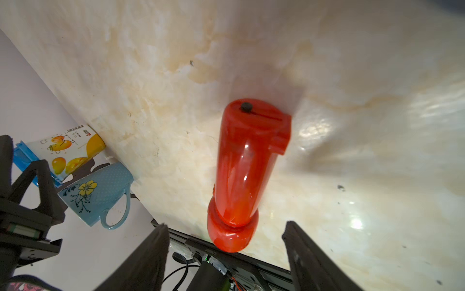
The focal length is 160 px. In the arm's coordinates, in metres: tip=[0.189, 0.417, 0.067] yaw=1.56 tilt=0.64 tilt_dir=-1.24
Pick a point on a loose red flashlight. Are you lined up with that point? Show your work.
Loose red flashlight: at (244, 171)
Going straight down, the gripper lands at: (239, 217)
Offset right in the picture ≈ 0.000 m
Offset up in the picture ≈ 0.035 m
Picture right, in the arm's axes = (cos(yaw), sin(yaw)) = (cos(1.56), sin(1.56)) = (0.011, 1.000)
Picture up, in the arm's axes = (-sin(yaw), cos(yaw)) = (-1.000, 0.011)
Move = offset right × picture right + offset up × picture up = 0.000 × (0.011, 1.000) + 0.035 × (-1.000, 0.011) = (-0.035, 0.000) m
New position = tip + move = (0.189, 0.417) + (-0.035, 0.000) = (0.154, 0.417) m
Length of the move = √((-0.035)² + 0.000²) = 0.035 m
Lined up (within 0.02 m)? 0.035 ≥ 0.02, so no
